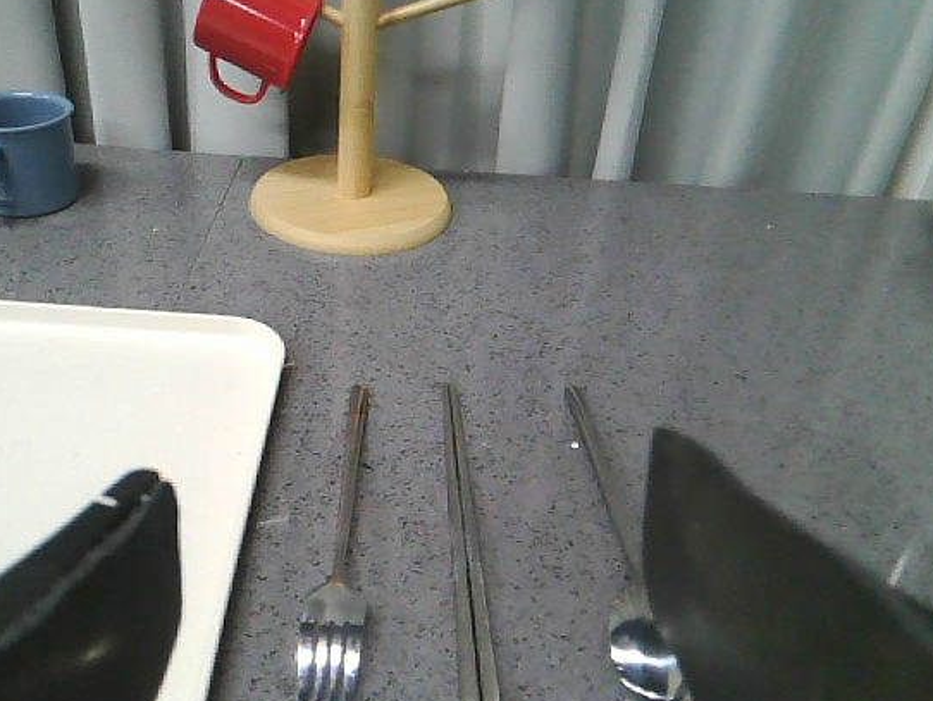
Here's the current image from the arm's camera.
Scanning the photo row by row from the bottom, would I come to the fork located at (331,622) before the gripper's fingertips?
yes

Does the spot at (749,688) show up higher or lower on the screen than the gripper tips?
lower

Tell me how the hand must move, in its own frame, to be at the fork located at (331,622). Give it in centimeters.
left 3.1 centimetres, down 16.6 centimetres, forward 16.7 centimetres

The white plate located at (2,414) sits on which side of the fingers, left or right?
left

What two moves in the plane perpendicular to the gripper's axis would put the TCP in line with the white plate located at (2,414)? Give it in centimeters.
left 20.0 centimetres, down 13.1 centimetres

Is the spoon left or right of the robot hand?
right

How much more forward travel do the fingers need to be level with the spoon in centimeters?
15.6 centimetres

